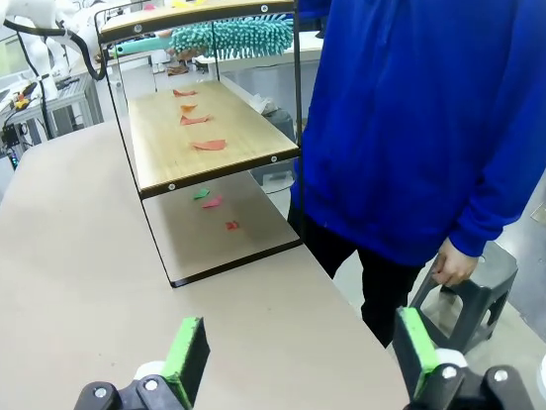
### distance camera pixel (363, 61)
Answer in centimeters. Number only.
48.9

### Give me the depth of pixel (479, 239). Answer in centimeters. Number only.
47.4

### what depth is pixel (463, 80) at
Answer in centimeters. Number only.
39.9

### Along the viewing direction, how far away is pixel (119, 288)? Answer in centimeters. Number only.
48.3

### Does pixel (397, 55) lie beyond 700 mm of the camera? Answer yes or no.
No

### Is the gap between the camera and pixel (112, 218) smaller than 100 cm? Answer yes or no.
Yes

